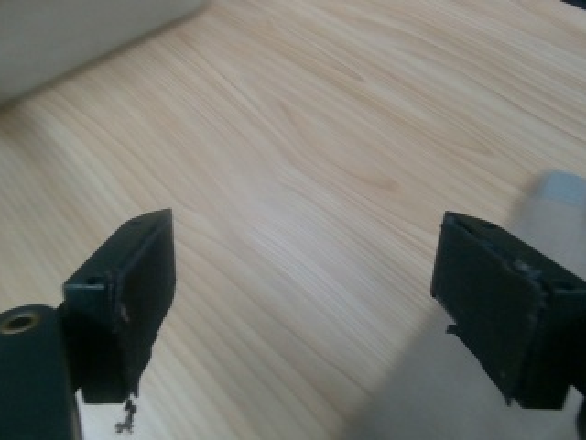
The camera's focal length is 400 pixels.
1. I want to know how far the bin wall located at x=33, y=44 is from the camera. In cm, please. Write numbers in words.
Twenty-five centimetres.
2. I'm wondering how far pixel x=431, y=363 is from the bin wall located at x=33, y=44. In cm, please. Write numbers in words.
Thirty centimetres.
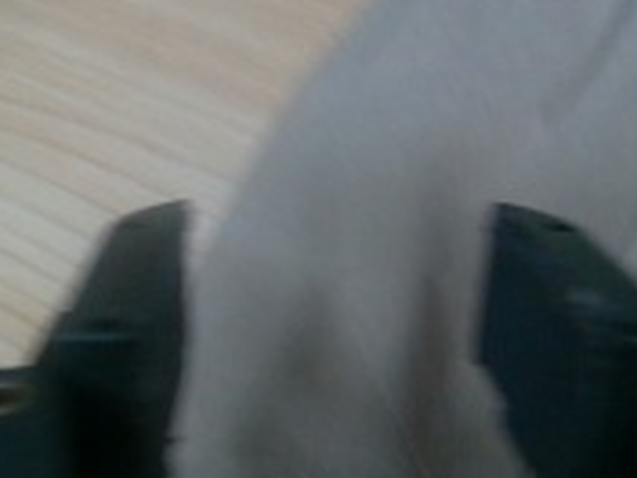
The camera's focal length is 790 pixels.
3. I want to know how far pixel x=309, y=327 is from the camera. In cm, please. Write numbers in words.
Fourteen centimetres.
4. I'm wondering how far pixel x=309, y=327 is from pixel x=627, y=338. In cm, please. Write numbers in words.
Seven centimetres.
